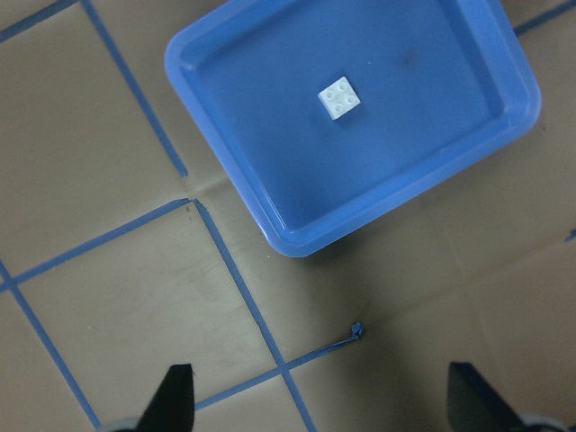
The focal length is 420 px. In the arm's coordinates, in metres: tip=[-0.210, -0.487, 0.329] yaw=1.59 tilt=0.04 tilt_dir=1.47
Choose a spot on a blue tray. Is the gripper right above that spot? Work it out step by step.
Blue tray: at (436, 69)
Where the gripper would land: (291, 234)
Offset right in the image ≈ 0.167 m
Offset up in the image ≈ 0.184 m
Image right, in the arm's axes = (cos(yaw), sin(yaw)) = (cos(1.59), sin(1.59)) = (-0.019, 1.000)
Image up, in the arm's axes = (-sin(yaw), cos(yaw)) = (-1.000, -0.019)
Move = offset right × image right + offset up × image up = 0.167 × (-0.019, 1.000) + 0.184 × (-1.000, -0.019) = (-0.187, 0.164) m
Target = tip + move = (-0.210, -0.487) + (-0.187, 0.164) = (-0.397, -0.323) m
Distance to move = √((-0.187)² + 0.164²) = 0.249 m
Lined up (within 0.02 m)? 0.249 ≥ 0.02, so no
